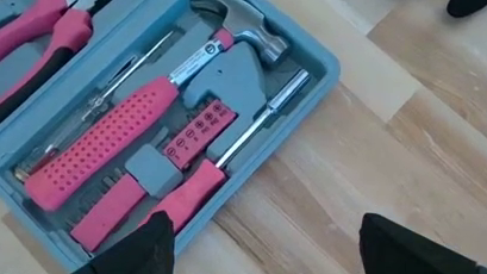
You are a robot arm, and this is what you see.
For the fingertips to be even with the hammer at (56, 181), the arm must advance 11.5 cm.
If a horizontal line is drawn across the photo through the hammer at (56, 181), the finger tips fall below it.
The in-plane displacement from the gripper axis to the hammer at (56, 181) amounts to 12.0 cm to the left and 2.9 cm down.
